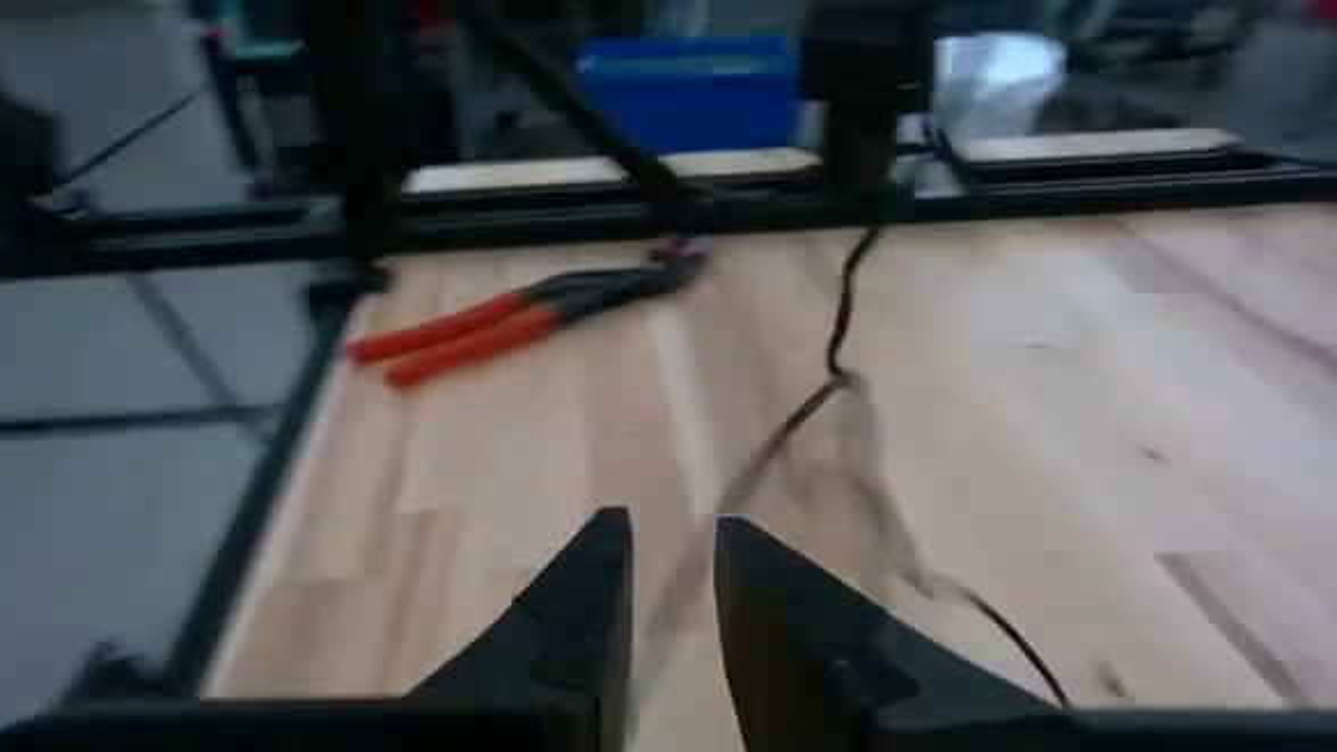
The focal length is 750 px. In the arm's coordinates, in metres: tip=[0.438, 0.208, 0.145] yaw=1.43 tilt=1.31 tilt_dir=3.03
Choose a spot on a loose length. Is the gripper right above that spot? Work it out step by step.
Loose length: at (845, 379)
Going straight down, the gripper lands: below the image
Error right in the image ≈ 0.102 m
Error up in the image ≈ 0.256 m
Image right, in the arm's axes = (cos(yaw), sin(yaw)) = (cos(1.43), sin(1.43)) = (0.140, 0.990)
Image up, in the arm's axes = (-sin(yaw), cos(yaw)) = (-0.990, 0.140)
Move = error right × image right + error up × image up = 0.102 × (0.140, 0.990) + 0.256 × (-0.990, 0.140) = (-0.239, 0.137) m
Goal = tip + move = (0.438, 0.208) + (-0.239, 0.137) = (0.199, 0.345) m
Length of the move = √((-0.239)² + 0.137²) = 0.275 m
Lined up (within 0.02 m)? 0.275 ≥ 0.02, so no
